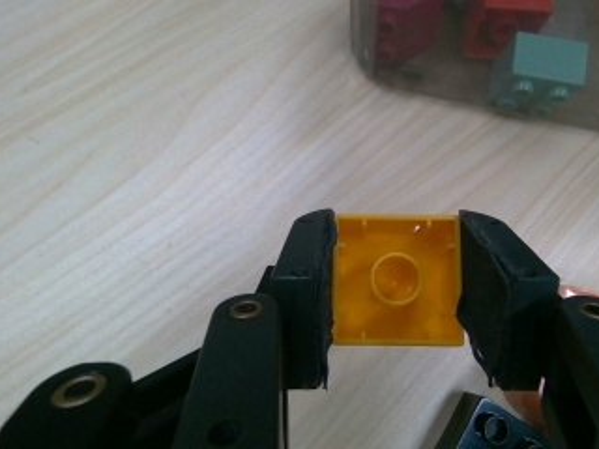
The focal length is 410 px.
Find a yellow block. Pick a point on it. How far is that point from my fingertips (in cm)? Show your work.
Where the fingertips would meet: at (397, 247), depth ≈ 11.2 cm
Yellow block: at (395, 251), depth ≈ 10.5 cm
Ahead = object depth - fingertip depth = 10.5 - 11.2 = -0.7 cm
Right of the fingertips ≈ -0.1 cm
Down from the fingertips ≈ 0.1 cm
Total distance = sqrt(ahead^2 + right^2 + down^2) = sqrt((-0.7)^2 + (-0.1)^2 + 0.1^2) = 0.7 cm
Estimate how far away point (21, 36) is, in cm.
19.8
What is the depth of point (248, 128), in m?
0.192
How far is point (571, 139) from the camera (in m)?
0.203
